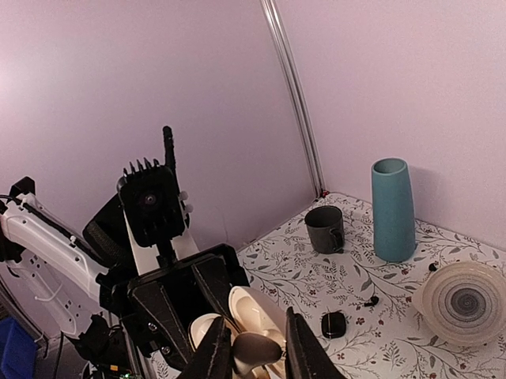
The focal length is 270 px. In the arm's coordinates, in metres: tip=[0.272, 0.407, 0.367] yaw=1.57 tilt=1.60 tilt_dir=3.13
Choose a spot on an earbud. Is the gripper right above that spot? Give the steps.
Earbud: pixel (257, 350)
Going straight down, the gripper lands at: (266, 342)
Gap right in the picture ~ 0.000 m
Gap up in the picture ~ -0.013 m
Picture right, in the arm's axes = (cos(yaw), sin(yaw)) = (cos(1.57), sin(1.57)) = (0.001, 1.000)
Picture up, in the arm's axes = (-sin(yaw), cos(yaw)) = (-1.000, 0.001)
Move = gap right * picture right + gap up * picture up = 0.000 * (0.001, 1.000) + (-0.013) * (-1.000, 0.001) = (0.013, 0.000) m
Goal = tip + move = (0.272, 0.407) + (0.013, 0.000) = (0.285, 0.407) m
Distance to move = sqrt(0.013**2 + 0.000**2) = 0.013 m
Lined up (within 0.02 m)? 0.013 < 0.02, so yes
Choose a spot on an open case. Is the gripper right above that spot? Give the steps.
Open case: pixel (265, 303)
Going straight down, the gripper lands at: (266, 342)
Gap right in the picture ~ 0.001 m
Gap up in the picture ~ 0.018 m
Picture right, in the arm's axes = (cos(yaw), sin(yaw)) = (cos(1.57), sin(1.57)) = (0.001, 1.000)
Picture up, in the arm's axes = (-sin(yaw), cos(yaw)) = (-1.000, 0.001)
Move = gap right * picture right + gap up * picture up = 0.001 * (0.001, 1.000) + 0.018 * (-1.000, 0.001) = (-0.018, 0.001) m
Goal = tip + move = (0.272, 0.407) + (-0.018, 0.001) = (0.254, 0.408) m
Distance to move = sqrt((-0.018)**2 + 0.001**2) = 0.018 m
Lined up (within 0.02 m)? 0.018 < 0.02, so yes
